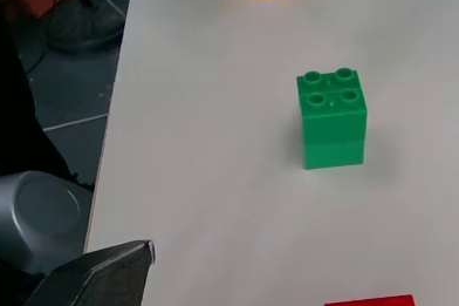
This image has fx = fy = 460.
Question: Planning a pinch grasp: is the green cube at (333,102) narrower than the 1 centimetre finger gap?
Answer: nope

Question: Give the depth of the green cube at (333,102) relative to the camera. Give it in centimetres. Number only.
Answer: 20.8

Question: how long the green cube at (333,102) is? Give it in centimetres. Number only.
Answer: 4.4

